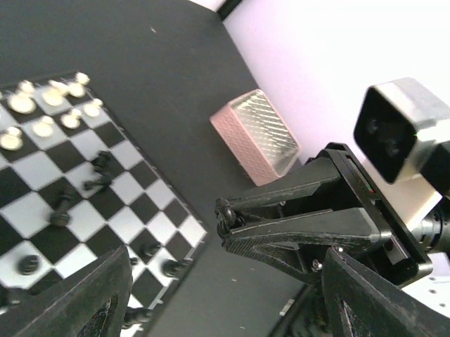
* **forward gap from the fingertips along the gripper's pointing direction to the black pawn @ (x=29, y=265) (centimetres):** 9.1
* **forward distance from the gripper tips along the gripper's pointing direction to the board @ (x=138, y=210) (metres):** 0.193
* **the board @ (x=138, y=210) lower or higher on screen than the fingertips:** higher
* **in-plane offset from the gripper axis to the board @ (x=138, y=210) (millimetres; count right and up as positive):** -105, -108
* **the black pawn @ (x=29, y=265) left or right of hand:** left
